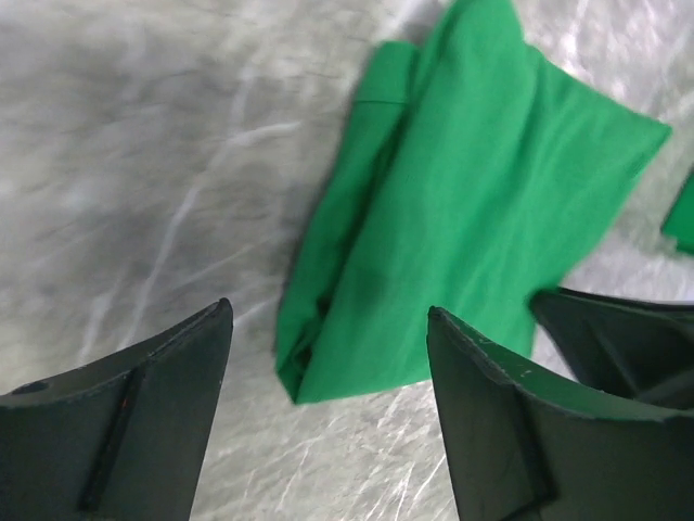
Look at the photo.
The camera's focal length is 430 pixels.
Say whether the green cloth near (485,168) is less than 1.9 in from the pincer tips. no
